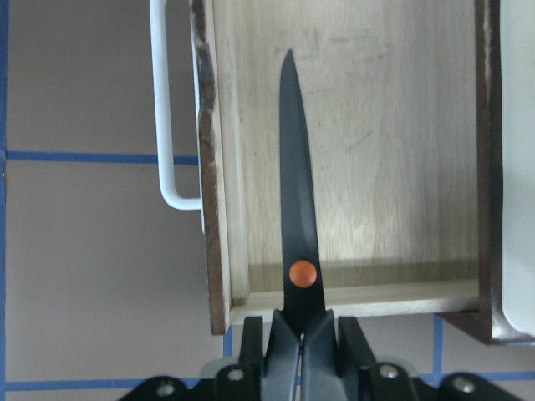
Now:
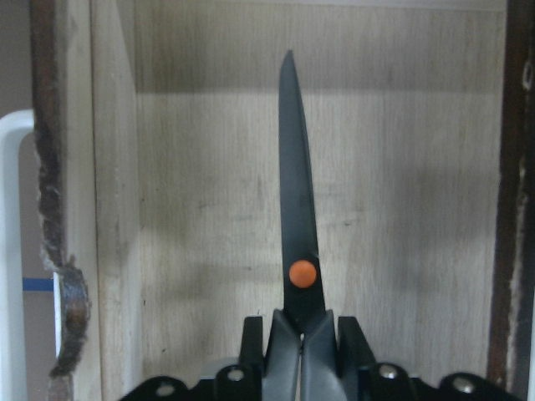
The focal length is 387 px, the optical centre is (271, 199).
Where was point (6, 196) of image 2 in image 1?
[160, 32]
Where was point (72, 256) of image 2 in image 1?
[208, 43]
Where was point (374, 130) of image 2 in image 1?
out of view
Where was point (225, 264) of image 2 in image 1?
hidden
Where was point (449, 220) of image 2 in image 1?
[458, 49]
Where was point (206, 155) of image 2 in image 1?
[278, 16]
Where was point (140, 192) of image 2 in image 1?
[235, 44]
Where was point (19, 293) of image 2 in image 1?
[168, 97]
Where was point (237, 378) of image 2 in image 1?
on the gripper
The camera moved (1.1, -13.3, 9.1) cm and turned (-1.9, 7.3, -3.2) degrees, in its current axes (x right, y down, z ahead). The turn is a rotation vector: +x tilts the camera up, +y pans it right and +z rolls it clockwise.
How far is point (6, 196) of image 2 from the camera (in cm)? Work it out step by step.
Match in image 1: (160, 32)
Lens distortion: small
Without the rotation = (160, 32) rotated by (1.9, -7.3, 3.2) degrees = (113, 1)
Disparity in y = 1 − 196 = -195 px
Pixels from centre = 1 − 199 = -198 px
Depth = (focal length × move down − pixels from centre × move ahead) ÷ disparity = (387 × (-13.3) − (-198) × 9.1) ÷ (-195) = (-5147.1 − (-1801.8)) ÷ (-195) = -3345.3 ÷ (-195) = 17.2 cm
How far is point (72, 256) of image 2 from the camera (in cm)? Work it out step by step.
Match in image 1: (208, 43)
Lens distortion: small
Without the rotation = (208, 43) rotated by (1.9, -7.3, 3.2) degrees = (164, 18)
Disparity in y = 18 − 256 = -238 px
Pixels from centre = 18 − 199 = -181 px
Depth = (focal length × move down − pixels from centre × move ahead) ÷ disparity = (387 × (-13.3) − (-181) × 9.1) ÷ (-238) = (-5147.1 − (-1647.1)) ÷ (-238) = -3500 ÷ (-238) = 14.7 cm
